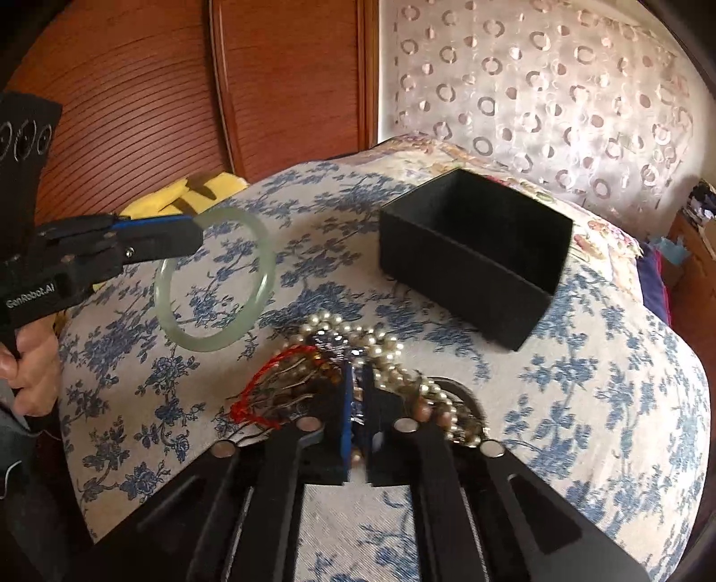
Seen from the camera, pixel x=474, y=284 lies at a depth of 16cm.
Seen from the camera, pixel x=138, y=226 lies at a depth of 10cm.
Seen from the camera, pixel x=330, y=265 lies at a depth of 23cm.
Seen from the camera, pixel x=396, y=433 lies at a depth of 8cm.
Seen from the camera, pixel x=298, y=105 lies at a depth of 85cm.
